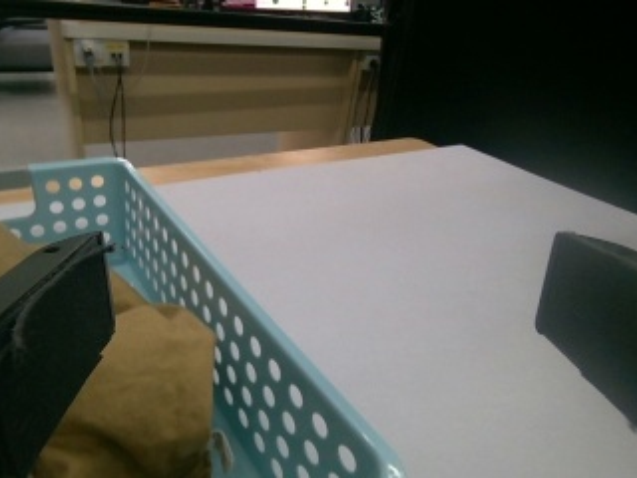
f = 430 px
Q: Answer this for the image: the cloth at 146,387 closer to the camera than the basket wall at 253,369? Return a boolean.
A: True
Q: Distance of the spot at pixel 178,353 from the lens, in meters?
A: 0.177 meters
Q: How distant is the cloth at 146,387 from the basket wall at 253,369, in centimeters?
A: 4.7 centimeters
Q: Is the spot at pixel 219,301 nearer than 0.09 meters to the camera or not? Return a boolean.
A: False
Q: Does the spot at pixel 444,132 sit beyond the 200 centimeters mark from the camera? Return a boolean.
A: False
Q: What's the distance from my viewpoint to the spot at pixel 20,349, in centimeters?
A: 5.7 centimeters
